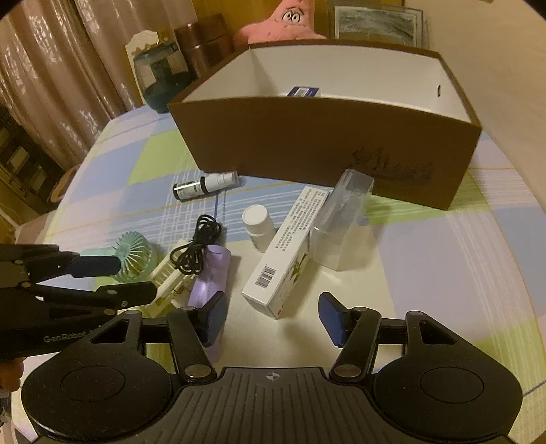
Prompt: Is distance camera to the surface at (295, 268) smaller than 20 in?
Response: yes

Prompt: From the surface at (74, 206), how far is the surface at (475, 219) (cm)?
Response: 65.0 cm

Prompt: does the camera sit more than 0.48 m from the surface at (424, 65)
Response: no

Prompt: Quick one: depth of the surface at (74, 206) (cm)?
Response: 39.1 cm

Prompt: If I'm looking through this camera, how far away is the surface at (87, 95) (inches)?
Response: 44.2 in

